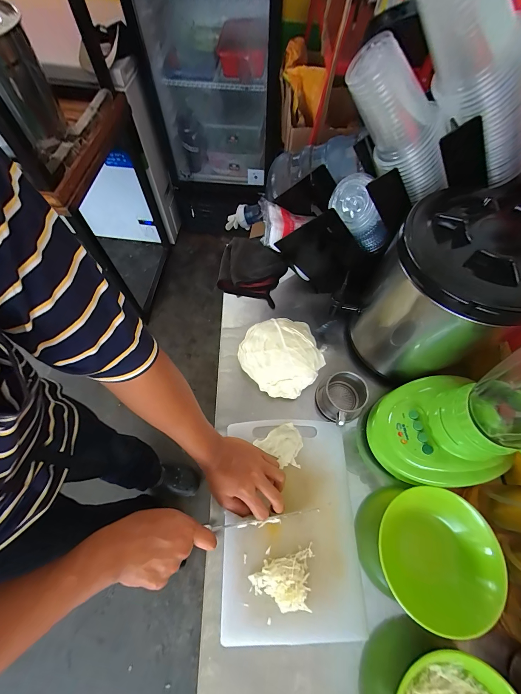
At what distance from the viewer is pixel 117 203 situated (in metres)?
1.530

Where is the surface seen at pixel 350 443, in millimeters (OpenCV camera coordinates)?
(253, 273, 797)

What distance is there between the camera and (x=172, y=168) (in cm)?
139.8

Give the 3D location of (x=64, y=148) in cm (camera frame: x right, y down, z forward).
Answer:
(-58.7, -59.5, 84.7)

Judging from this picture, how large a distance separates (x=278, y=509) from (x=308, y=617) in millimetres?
144

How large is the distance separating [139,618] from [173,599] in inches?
5.02

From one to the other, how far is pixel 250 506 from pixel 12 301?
38.0 cm

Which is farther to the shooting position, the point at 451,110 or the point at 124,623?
the point at 124,623

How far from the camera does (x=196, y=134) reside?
1.363 metres

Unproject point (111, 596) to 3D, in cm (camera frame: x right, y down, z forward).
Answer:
(-53.7, 89.7, 101.6)

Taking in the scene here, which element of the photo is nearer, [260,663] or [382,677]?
[260,663]

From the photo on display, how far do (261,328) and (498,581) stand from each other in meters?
0.485

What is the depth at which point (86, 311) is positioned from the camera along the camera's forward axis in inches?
10.40

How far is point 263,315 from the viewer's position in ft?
2.093

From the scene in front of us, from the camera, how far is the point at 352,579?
41.7 cm

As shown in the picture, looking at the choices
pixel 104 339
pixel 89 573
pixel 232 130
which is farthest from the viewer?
pixel 232 130

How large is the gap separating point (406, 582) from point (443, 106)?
64.8 cm

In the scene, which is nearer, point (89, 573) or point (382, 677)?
point (89, 573)

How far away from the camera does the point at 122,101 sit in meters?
1.032

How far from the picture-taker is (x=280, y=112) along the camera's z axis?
3.576 ft

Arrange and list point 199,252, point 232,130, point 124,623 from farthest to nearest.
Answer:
1. point 199,252
2. point 232,130
3. point 124,623

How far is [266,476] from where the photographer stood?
442mm

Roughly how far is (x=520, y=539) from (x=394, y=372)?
0.284m
